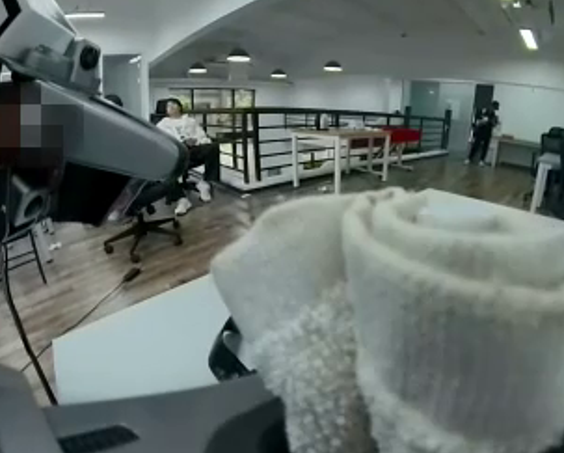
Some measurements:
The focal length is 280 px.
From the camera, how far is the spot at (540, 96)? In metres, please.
3.53
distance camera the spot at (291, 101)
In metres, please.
5.78
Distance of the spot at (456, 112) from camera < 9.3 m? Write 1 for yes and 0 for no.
1
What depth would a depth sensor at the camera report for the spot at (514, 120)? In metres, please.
4.03
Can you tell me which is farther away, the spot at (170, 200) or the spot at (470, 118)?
spot at (470, 118)
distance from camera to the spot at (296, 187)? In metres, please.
3.80
